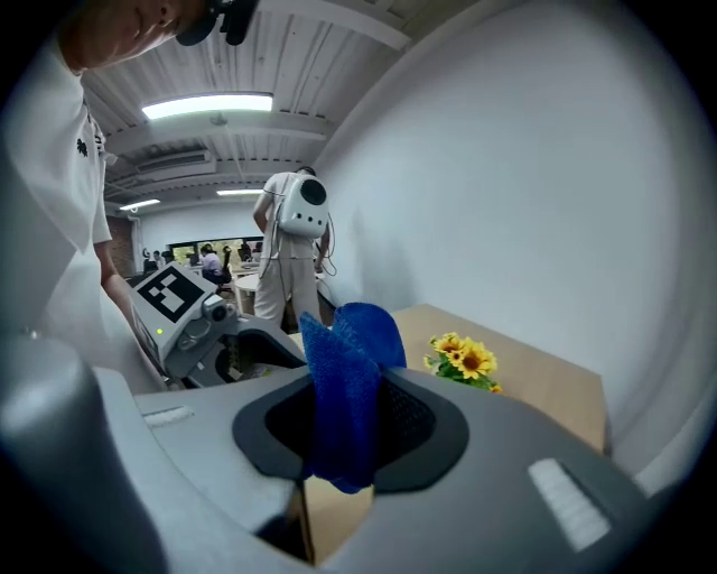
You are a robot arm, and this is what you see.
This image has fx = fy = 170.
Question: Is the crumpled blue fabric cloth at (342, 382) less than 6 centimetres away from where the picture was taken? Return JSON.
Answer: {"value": false}

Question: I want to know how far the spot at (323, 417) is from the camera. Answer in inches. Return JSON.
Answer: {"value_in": 3.0}

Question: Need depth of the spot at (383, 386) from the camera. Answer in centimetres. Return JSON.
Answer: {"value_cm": 8.4}

